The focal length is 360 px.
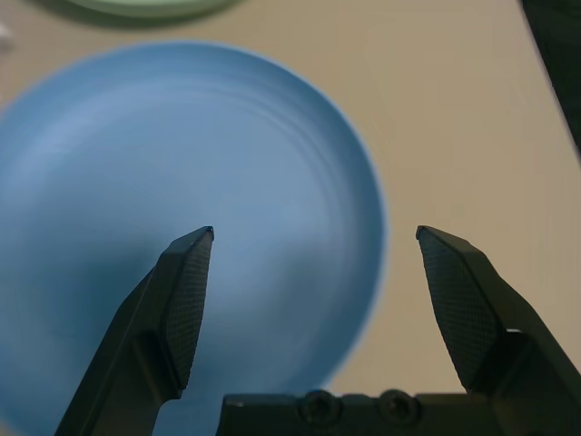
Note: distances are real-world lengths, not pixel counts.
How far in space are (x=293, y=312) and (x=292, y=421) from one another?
0.391 ft

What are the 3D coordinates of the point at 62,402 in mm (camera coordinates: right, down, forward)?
(-100, 83, 159)

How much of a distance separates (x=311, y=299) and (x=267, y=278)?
2.5 cm

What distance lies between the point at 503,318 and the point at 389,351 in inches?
4.29

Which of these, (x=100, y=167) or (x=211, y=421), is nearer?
(x=211, y=421)

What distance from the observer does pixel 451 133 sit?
0.22 metres

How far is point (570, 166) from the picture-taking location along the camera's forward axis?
0.739 ft

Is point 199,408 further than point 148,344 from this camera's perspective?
Yes

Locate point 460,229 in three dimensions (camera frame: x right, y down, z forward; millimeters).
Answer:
(101, 7, 204)

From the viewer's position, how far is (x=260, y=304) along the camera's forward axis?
0.18 metres

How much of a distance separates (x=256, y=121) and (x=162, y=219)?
8.0cm

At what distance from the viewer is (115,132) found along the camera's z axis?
20.5cm

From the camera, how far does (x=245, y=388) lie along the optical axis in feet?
0.55

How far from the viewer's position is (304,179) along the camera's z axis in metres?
0.20

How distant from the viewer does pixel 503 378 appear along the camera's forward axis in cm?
8.2

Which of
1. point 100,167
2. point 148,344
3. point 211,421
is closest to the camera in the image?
point 148,344

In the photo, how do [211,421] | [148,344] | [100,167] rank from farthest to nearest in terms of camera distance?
[100,167] → [211,421] → [148,344]

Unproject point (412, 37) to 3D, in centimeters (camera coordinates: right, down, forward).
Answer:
(9.0, -12.5, 24.7)

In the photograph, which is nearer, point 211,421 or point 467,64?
point 211,421

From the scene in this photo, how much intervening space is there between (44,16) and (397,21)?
23.6 centimetres

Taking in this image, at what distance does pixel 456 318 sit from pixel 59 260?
0.18 m

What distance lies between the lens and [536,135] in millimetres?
230

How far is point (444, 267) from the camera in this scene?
0.11m
